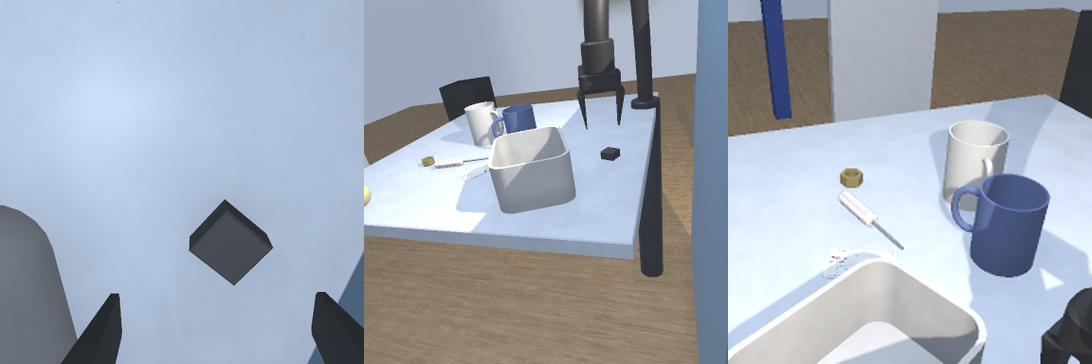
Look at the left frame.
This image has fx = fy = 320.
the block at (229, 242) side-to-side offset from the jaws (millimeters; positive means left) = -11
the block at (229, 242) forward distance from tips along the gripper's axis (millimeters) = 53
